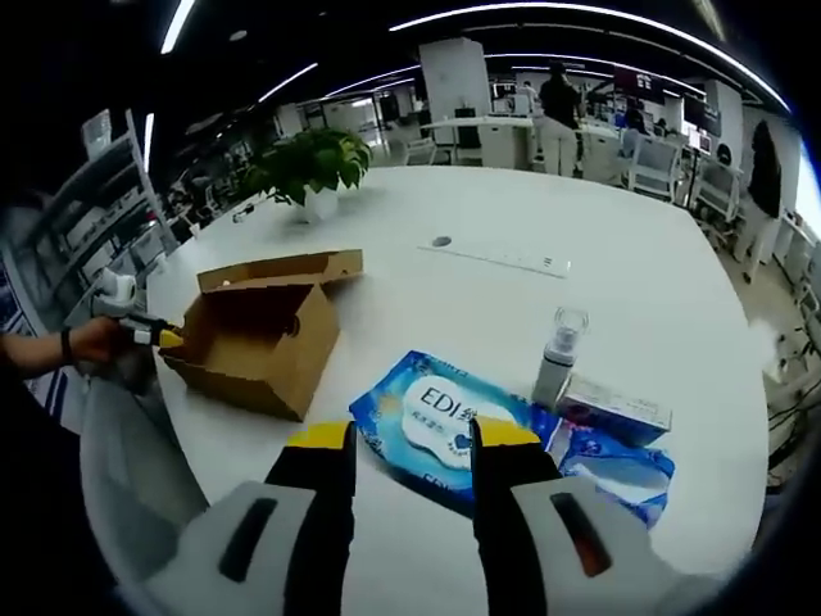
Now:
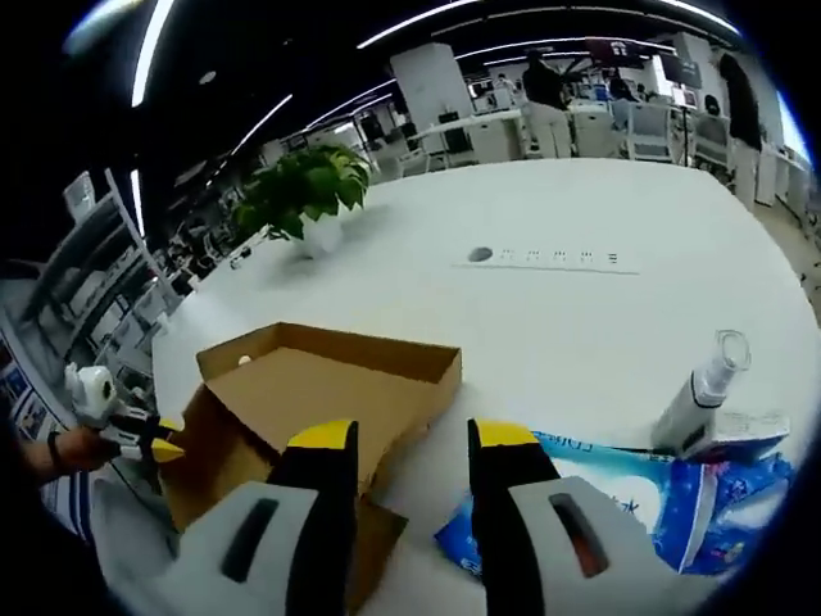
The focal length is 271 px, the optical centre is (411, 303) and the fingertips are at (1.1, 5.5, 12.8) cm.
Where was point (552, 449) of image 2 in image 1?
[440, 370]
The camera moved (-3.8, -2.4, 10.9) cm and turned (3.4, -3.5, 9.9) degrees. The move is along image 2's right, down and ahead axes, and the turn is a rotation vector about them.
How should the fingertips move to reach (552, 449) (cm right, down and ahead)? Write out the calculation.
In image 1: (440, 370)
Lens distortion: too large to triangulate
Depth by eye ≈ 14.7 cm
Right of the camera ≈ 9.6 cm
Down from the camera ≈ 10.0 cm
Offset = (right, down, depth) - fingertips = (9.6, 10.0, 14.7) - (1.1, 5.5, 12.8) = (8.5, 4.5, 1.9) cm
Between the fingers? no
